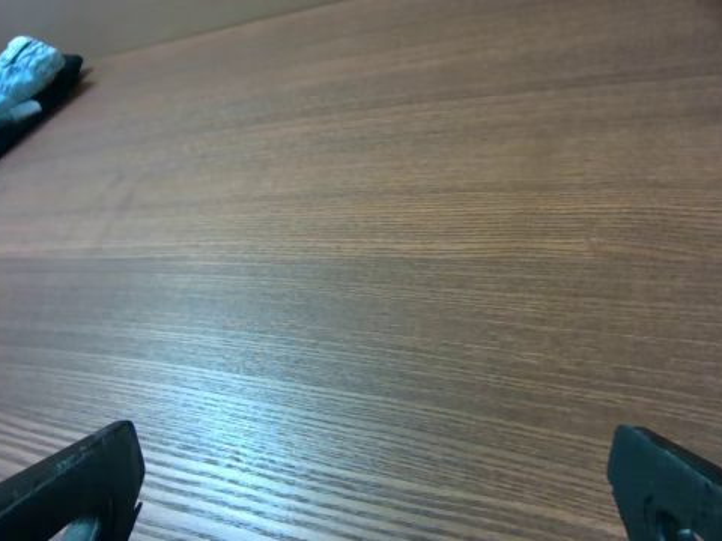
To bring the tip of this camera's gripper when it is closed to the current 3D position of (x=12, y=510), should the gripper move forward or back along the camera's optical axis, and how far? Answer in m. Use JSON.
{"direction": "back", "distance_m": 0.031}

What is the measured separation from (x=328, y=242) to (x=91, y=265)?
0.200m

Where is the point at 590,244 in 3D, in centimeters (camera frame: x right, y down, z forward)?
(11.5, -1.3, 23.9)

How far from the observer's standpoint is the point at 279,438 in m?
0.231

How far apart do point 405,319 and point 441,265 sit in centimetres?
3.8

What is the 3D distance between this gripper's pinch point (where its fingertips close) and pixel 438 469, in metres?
0.115

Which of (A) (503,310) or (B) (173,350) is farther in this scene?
(B) (173,350)

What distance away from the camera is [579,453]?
18.2 centimetres

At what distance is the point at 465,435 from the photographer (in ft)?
0.661

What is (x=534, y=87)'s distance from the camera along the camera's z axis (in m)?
0.336

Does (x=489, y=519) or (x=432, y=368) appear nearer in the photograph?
(x=489, y=519)

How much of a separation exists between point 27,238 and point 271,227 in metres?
0.257

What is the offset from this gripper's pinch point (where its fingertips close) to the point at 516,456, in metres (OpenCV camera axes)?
(0.057, 0.039, 0.094)

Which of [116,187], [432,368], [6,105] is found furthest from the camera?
[6,105]

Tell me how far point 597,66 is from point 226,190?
285 mm

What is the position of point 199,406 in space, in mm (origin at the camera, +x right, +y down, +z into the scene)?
(-84, 71, 259)

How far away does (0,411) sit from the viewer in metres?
0.309

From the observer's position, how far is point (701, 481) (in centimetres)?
6.8

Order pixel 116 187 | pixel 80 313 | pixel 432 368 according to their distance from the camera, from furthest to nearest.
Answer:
1. pixel 116 187
2. pixel 80 313
3. pixel 432 368

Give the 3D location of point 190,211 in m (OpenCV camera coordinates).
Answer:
(-0.131, -0.046, 0.382)

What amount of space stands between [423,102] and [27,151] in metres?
0.484

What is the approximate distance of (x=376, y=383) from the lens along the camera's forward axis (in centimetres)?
23.1

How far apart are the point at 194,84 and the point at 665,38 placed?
453 millimetres

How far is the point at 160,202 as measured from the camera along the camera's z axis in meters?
0.405

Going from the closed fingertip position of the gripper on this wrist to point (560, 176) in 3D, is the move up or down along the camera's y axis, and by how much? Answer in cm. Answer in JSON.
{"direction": "up", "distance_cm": 8.9}

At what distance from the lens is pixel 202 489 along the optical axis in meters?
0.228

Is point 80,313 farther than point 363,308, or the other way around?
point 80,313
